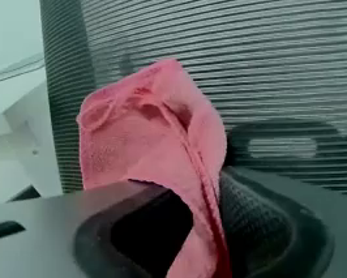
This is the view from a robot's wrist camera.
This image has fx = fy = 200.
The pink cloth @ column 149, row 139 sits 12 cm from the camera.
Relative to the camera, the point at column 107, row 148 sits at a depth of 13 cm.
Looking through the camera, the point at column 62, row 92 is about 20 cm away.
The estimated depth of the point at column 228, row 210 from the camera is 10 cm.
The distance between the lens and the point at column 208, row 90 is 13 cm.
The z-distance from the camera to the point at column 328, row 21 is 7 cm.
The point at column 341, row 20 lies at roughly 7 cm from the camera.
